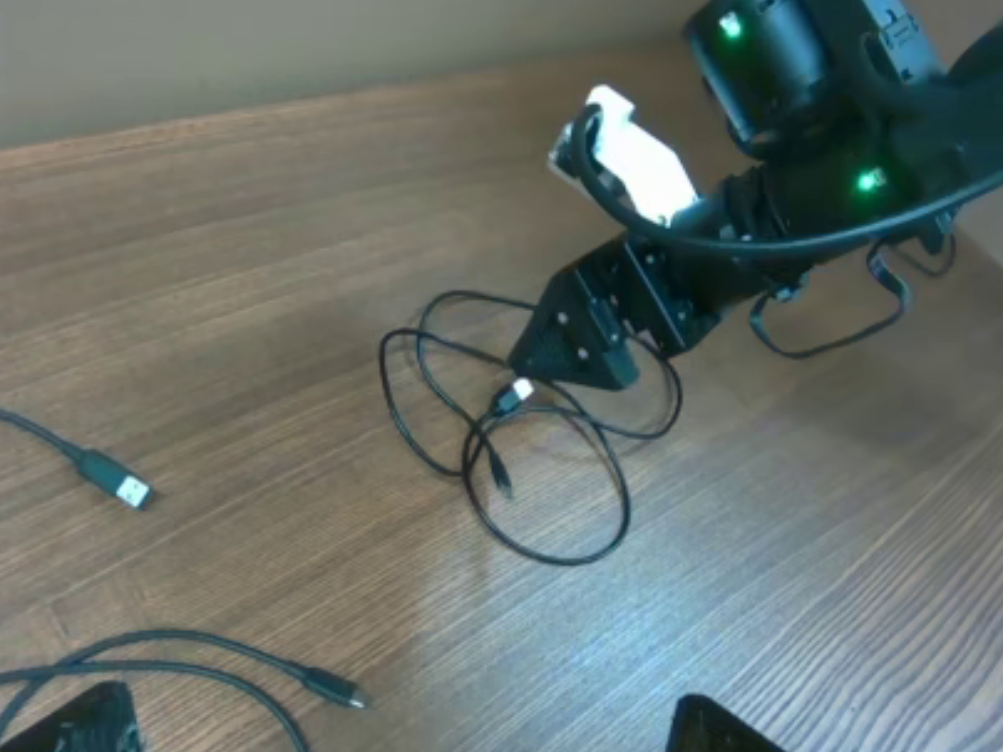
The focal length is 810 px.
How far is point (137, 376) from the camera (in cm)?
43.8
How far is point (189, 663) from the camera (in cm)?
36.9
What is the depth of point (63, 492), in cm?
39.1
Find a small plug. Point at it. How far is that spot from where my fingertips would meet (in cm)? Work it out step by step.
Where the fingertips would meet: at (405, 728), depth: about 9.5 cm
Small plug: at (100, 467), depth: about 39.4 cm
Ahead = object depth - fingertip depth = 39.4 - 9.5 = 29.9 cm
Right of the fingertips: about -15.3 cm
Down from the fingertips: about -2.2 cm
Distance = sqrt(ahead^2 + right^2 + down^2) = sqrt(29.9^2 + (-15.3)^2 + (-2.2)^2) = 33.7 cm
